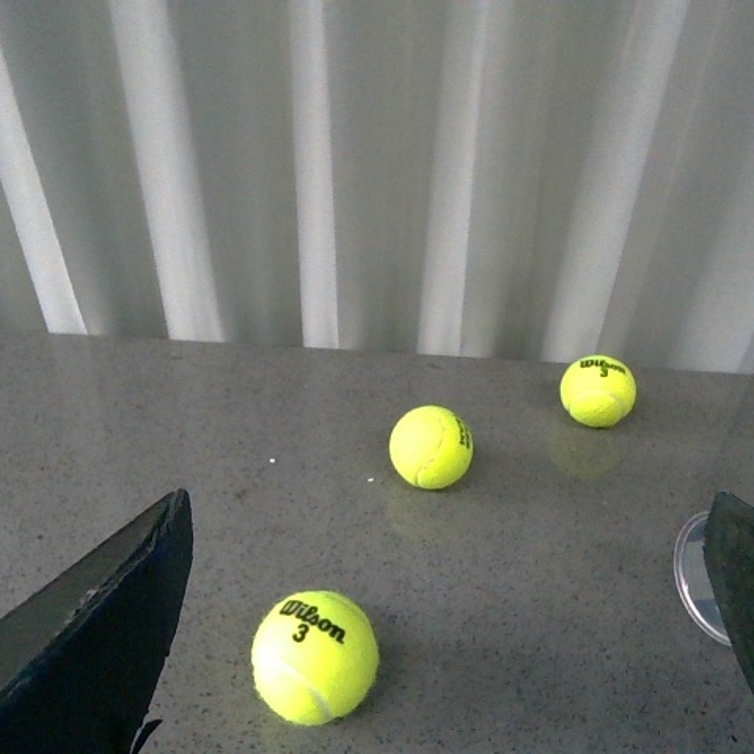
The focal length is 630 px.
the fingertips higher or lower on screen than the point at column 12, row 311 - lower
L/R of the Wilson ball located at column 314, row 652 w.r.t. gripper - left
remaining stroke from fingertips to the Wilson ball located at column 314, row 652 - 13 centimeters
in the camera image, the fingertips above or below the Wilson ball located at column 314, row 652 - above
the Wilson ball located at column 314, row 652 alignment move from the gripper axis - left: 4 centimeters, down: 21 centimeters
